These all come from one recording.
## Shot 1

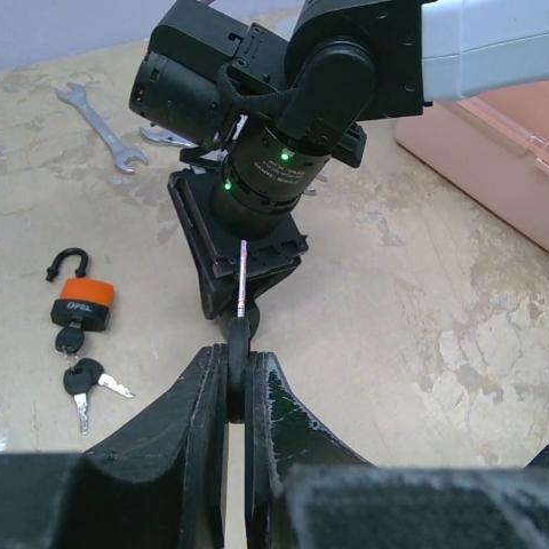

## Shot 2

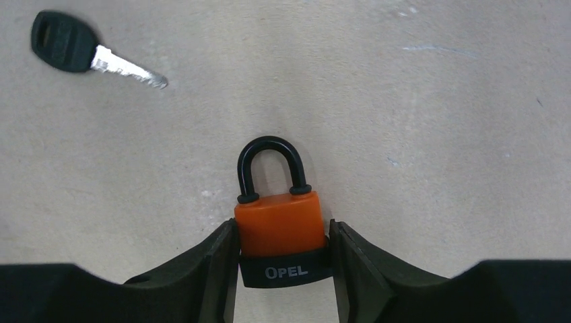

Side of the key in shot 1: left.
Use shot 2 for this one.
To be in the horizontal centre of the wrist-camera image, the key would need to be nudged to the right.
